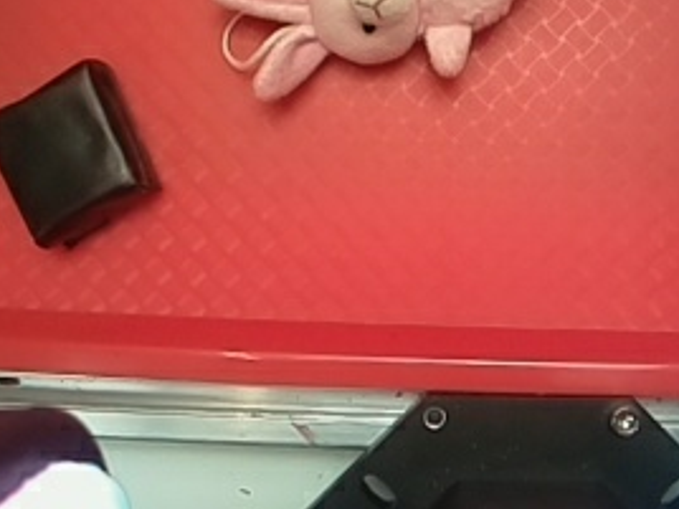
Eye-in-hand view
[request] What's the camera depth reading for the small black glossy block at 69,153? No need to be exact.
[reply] In camera coordinates, the small black glossy block at 69,153 has a depth of 10 inches.
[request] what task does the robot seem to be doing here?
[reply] It looks like a tabletop pick-and-place task, though no pick is under way yet.
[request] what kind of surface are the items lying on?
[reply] a red surface with a woven-look texture
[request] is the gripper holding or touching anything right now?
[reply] No, it doesn't appear to be holding or touching anything.
